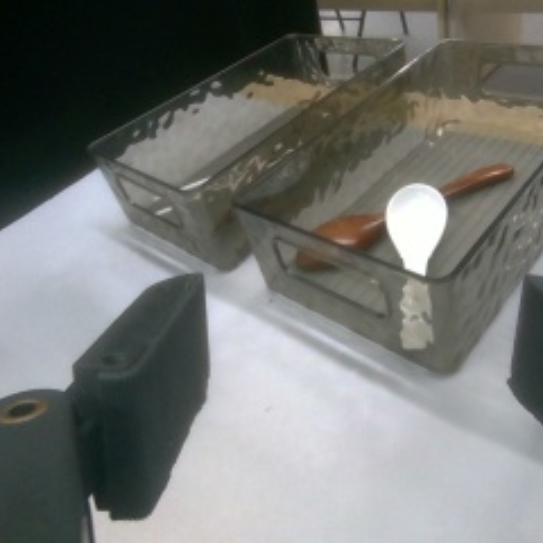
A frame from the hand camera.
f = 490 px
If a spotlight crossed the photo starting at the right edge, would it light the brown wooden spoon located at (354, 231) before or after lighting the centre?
before
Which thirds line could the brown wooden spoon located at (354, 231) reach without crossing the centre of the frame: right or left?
right
